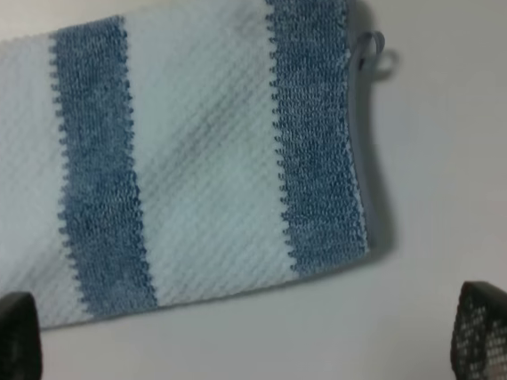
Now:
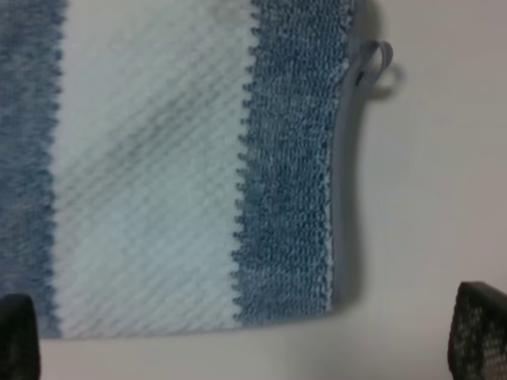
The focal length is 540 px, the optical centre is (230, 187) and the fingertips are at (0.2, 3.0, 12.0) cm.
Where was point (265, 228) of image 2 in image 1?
[305, 191]
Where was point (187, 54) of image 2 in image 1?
[222, 66]
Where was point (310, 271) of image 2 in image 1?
[346, 219]
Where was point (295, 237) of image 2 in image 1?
[330, 194]
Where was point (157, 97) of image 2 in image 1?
[205, 101]
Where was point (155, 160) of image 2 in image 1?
[211, 151]
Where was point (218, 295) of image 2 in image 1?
[276, 251]
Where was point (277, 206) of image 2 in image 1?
[312, 173]
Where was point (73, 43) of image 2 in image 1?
[136, 73]
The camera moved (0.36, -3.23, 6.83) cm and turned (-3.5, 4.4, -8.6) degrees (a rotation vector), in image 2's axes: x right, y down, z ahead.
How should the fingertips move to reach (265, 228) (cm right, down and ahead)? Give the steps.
Same point in image 1: (305, 191)
Lens distortion: small
With the camera's turn undone = (305, 191) rotated by (3.5, -4.4, 8.6) degrees = (264, 166)
Parallax in y = 166 − 228 = -62 px
Pixels from centre = 166 − 187 = -21 px
Depth = (focal length × move down − pixels from centre × move ahead) / parallax = (540 × (-3.23) − (-21) × 6.83) / (-62) = (-1744.2 − (-143.43)) / (-62) = -1600.77 / (-62) = 25.8 cm
Right of the camera = (x − centre x) × depth / focal length = (265 − 230) × 25.8 / 540 = 1.7 cm
Down from the camera = (y − centre y) × depth / focal length = (228 − 187) × 25.8 / 540 = 2.0 cm
Offset = (right, down, depth) − fingertips = (1.7, 2.0, 25.8) − (0.2, 3.0, 12.0) = (1.5, -1.0, 13.8) cm
Between the fingers? no
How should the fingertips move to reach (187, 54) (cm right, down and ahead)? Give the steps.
Same point in image 1: (222, 66)
Lens distortion: small
With the camera's turn undone = (222, 66) rotated by (3.5, -4.4, 8.6) degrees = (201, 28)
Parallax in y = 28 − 54 = -26 px
Pixels from centre = 28 − 187 = -159 px
Depth = (focal length × move down − pixels from centre × move ahead) / parallax = (540 × (-3.23) − (-159) × 6.83) / (-26) = (-1744.2 − (-1085.97)) / (-26) = -658.23 / (-26) = 25.3 cm
Right of the camera = (x − centre x) × depth / focal length = (187 − 230) × 25.3 / 540 = -2.0 cm
Down from the camera = (y − centre y) × depth / focal length = (54 − 187) × 25.3 / 540 = -6.2 cm
Offset = (right, down, depth) − fingertips = (-2.0, -6.2, 25.3) − (0.2, 3.0, 12.0) = (-2.2, -9.2, 13.3) cm
Between the fingers? no
